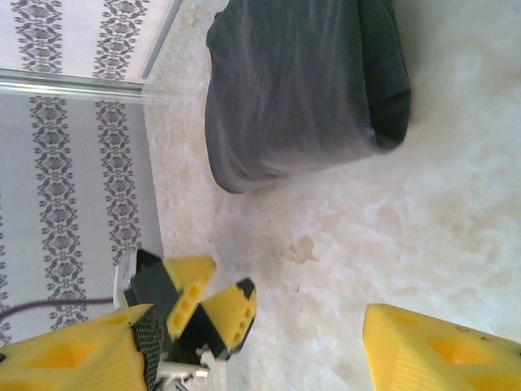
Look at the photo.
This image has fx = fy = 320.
<question>From the fingertips, how would one move along the gripper's axes to arrive at the grey cloth located at (310, 85)? (Unit: centimetres) Round it.</question>
<answer>right: 3, up: 5 and forward: 16</answer>
